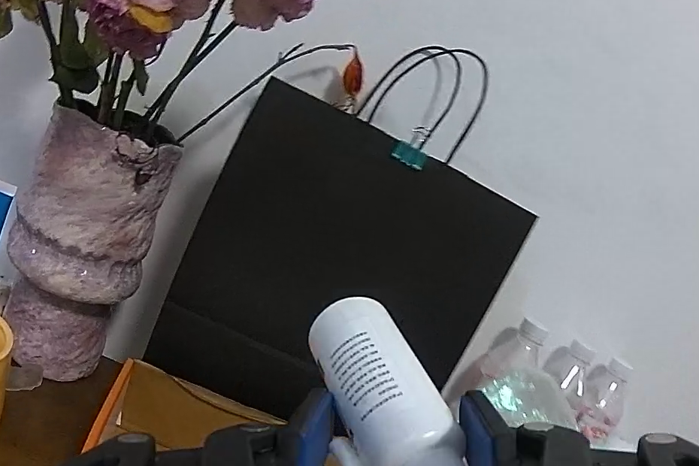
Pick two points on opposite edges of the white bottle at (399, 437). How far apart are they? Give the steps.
Physical span ≈ 2.6 cm
Endpoints: (359, 459), (449, 411)
Apparent span = √((449 − 359)² + (459 − 411)²) = 102 px
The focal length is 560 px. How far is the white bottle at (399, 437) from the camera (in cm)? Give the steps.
Distance = focal length × physical span / apparent span = 560 × 2.6 / 102 = 14.3 cm
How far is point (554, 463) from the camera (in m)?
0.088
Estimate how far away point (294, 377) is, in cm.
46.4
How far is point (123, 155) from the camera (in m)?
0.386
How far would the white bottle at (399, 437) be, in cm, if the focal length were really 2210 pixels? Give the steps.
Distance = focal length × physical span / apparent span = 2210 × 2.6 / 102 = 56.3 cm
